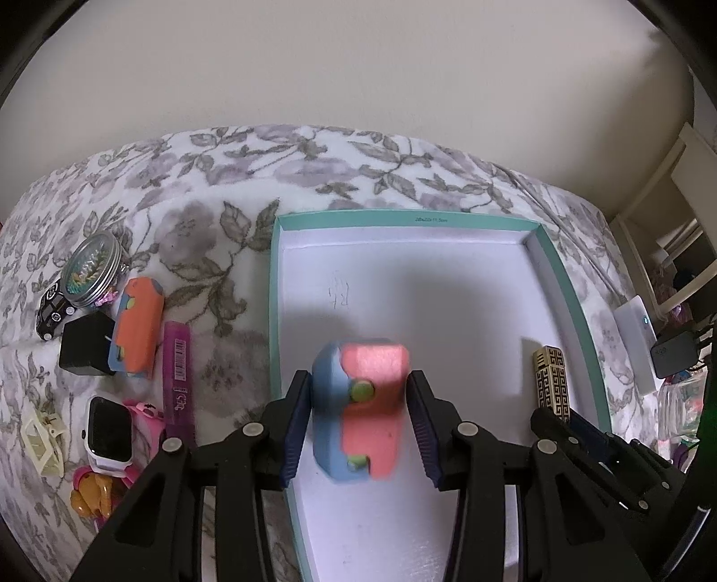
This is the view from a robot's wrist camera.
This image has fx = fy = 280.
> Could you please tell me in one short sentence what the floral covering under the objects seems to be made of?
It seems to be made of fabric.
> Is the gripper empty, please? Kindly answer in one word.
No
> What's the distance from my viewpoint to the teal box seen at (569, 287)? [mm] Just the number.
181
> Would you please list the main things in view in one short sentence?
In view are a black gripper holding a blue and red object, a white tray with a teal rim, a patterned block, a purple stick, a small jar, a toy car, a black cube and other small items on a floral cloth.
